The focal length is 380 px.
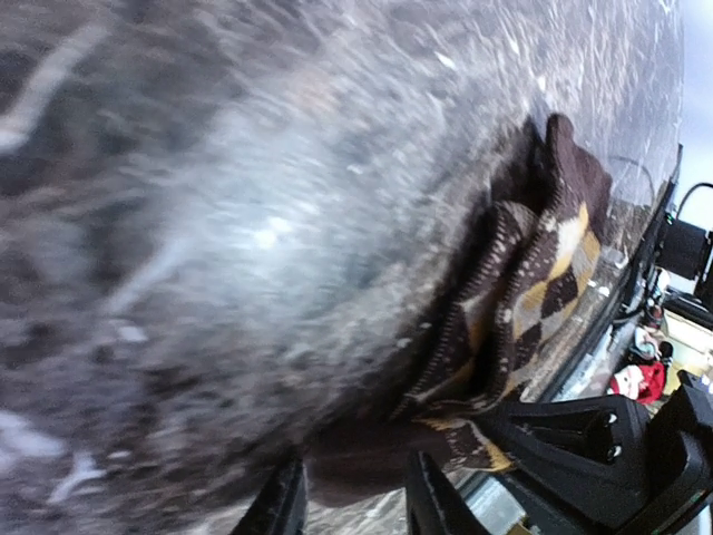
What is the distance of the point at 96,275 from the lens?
50mm

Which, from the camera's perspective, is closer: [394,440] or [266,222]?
[266,222]

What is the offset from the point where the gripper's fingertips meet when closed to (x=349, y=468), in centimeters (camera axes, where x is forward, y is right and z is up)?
(0.8, -0.2, -0.4)

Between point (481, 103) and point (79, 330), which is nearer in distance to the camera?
point (79, 330)

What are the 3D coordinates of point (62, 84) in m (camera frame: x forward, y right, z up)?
(0.037, -0.038, 0.025)

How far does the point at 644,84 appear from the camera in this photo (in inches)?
7.24

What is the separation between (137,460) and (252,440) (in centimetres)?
2.8

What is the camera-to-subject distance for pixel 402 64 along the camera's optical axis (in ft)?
0.228

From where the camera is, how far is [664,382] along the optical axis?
1.724 feet

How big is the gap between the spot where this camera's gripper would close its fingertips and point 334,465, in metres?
0.009

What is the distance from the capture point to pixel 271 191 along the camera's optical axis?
6.4 centimetres

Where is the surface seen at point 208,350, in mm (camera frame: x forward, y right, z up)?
(67, -26, -15)

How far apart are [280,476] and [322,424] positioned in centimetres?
2.1

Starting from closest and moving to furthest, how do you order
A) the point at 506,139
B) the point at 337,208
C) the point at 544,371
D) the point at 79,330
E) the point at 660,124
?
the point at 79,330
the point at 337,208
the point at 506,139
the point at 544,371
the point at 660,124

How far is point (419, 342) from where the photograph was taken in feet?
0.355

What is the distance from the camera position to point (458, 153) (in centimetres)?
8.9

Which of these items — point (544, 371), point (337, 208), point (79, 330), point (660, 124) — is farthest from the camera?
point (660, 124)

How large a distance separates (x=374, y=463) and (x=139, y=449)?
0.219 ft

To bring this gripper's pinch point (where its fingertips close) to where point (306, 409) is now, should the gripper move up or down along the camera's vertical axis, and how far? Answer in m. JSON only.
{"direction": "up", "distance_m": 0.020}

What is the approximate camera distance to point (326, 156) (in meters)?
0.068

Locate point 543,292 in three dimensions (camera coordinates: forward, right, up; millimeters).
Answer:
(121, 68, -8)

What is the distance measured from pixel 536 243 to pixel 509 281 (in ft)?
0.046

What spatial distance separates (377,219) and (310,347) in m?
0.031

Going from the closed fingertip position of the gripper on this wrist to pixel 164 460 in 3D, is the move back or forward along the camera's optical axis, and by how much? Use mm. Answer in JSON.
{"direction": "back", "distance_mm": 24}

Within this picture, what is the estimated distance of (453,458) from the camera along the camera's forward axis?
4.60 inches

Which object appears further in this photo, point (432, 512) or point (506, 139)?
point (506, 139)
